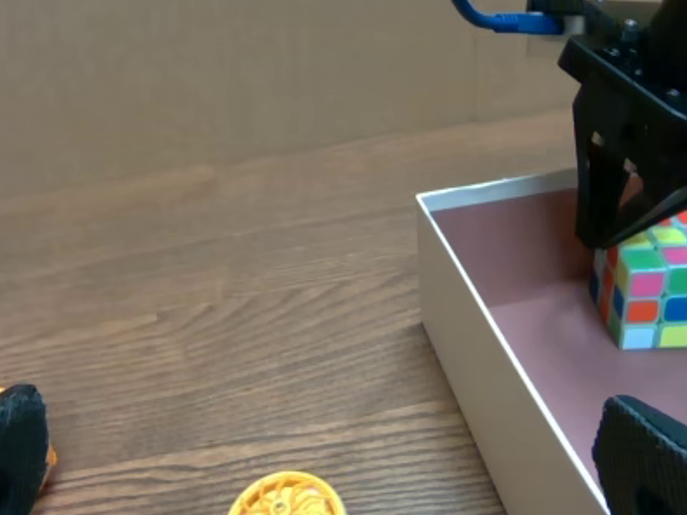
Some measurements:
Query: To start with the rightmost of the two items in the image, which should the arm pick up, the multicoloured puzzle cube seen at x=668, y=275 or the yellow disc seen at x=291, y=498?
Result: the multicoloured puzzle cube
Query: If a loop walks image rows from top to bottom, which of the yellow disc or the multicoloured puzzle cube seen at x=668, y=275 does it hit last?
Result: the yellow disc
Query: Tap the multicoloured puzzle cube seen at x=668, y=275 on its side nearest the yellow disc. Does it scoot right or left as the camera sees it?
Result: right
